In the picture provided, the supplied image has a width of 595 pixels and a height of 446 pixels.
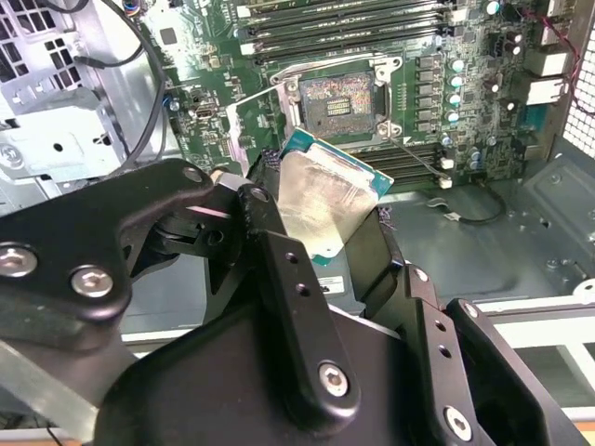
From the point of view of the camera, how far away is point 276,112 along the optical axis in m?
0.307

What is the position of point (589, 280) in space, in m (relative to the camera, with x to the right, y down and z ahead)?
(0.171, 0.034, 0.212)

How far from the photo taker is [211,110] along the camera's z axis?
11.98 inches

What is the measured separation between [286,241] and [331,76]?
228 mm

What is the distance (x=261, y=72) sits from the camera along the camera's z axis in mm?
288

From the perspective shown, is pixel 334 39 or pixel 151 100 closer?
pixel 334 39

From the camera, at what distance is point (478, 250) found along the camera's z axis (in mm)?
278

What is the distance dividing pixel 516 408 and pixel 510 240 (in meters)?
0.225

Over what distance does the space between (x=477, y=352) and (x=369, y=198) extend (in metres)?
0.067

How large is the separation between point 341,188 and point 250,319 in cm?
8.1

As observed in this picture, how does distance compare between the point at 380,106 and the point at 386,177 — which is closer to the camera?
the point at 386,177

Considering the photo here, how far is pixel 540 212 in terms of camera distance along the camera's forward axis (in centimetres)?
26.8

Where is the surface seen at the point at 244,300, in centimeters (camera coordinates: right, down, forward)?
(-1.2, 1.9, 8.9)

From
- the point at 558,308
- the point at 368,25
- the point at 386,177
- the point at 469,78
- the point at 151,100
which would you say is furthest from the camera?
the point at 151,100

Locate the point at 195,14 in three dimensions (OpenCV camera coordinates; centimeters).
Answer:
(-7.3, -15.1, 26.6)

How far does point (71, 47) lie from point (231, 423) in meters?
0.333

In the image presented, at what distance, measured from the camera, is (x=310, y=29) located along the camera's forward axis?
0.268 m

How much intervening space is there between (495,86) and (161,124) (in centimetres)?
27.8

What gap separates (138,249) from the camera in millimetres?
88

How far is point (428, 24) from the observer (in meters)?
0.264

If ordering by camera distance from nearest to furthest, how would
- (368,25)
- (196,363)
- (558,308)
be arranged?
1. (196,363)
2. (558,308)
3. (368,25)

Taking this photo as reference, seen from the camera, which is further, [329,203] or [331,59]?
[331,59]

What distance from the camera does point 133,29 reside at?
265 millimetres
